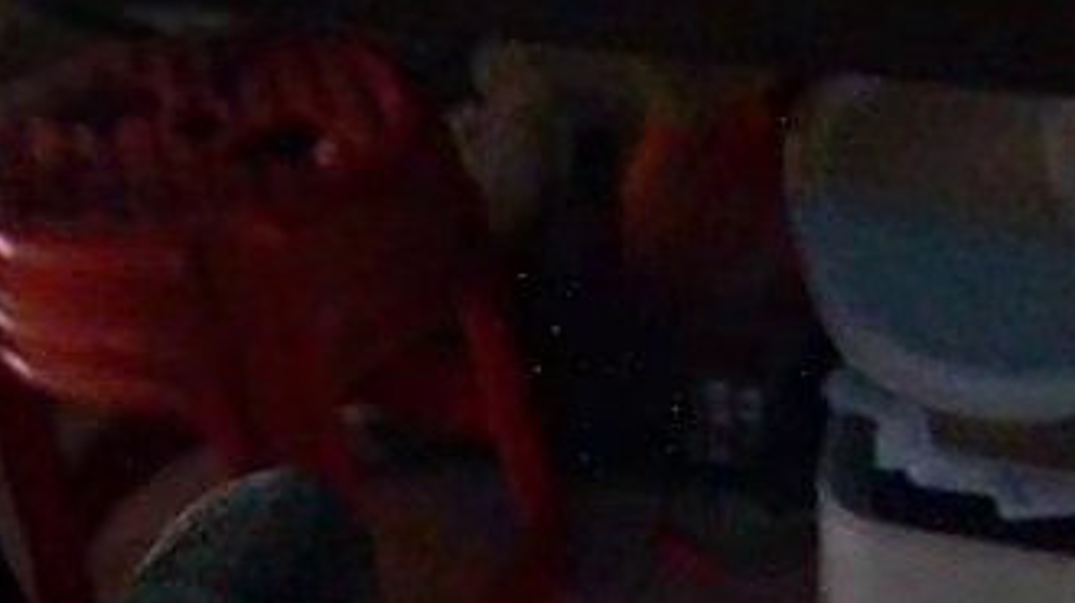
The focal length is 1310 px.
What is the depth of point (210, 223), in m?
0.676
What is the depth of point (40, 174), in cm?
71.5
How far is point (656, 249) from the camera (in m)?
0.998
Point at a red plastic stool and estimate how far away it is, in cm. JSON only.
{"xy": [229, 229], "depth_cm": 67.4}
